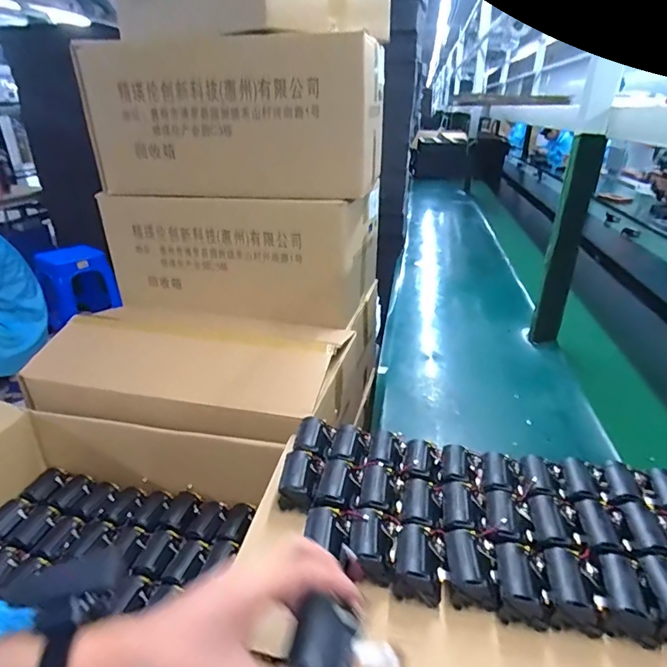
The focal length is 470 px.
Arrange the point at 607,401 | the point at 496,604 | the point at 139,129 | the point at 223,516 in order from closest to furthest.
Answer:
1. the point at 496,604
2. the point at 223,516
3. the point at 139,129
4. the point at 607,401

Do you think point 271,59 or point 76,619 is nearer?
point 76,619

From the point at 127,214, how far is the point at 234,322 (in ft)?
0.97

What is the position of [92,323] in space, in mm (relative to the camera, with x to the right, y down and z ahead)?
(-459, -20, 891)

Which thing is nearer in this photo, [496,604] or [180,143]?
[496,604]

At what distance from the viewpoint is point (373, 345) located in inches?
46.73

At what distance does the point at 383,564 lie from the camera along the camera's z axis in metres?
0.48

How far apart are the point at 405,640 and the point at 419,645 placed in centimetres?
1.2

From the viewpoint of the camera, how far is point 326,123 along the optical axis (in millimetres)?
781

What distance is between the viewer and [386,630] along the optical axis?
438 mm

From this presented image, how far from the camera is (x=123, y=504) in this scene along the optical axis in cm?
72.9

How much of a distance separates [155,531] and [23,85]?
193.7cm

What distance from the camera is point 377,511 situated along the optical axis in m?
0.53

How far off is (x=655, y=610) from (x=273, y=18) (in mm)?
878

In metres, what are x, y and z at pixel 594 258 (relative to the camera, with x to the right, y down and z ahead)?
(0.819, -0.235, 1.471)

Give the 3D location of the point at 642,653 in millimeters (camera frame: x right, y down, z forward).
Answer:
(280, 289, 424)

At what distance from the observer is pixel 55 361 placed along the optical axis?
33.13 inches

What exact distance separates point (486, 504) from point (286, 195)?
60.0 cm

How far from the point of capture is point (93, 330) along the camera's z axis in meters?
0.89

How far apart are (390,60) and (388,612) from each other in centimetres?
131.1

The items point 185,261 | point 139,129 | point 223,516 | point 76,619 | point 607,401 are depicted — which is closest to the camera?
point 76,619

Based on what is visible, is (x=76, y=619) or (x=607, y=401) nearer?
(x=76, y=619)

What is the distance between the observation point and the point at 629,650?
427 mm
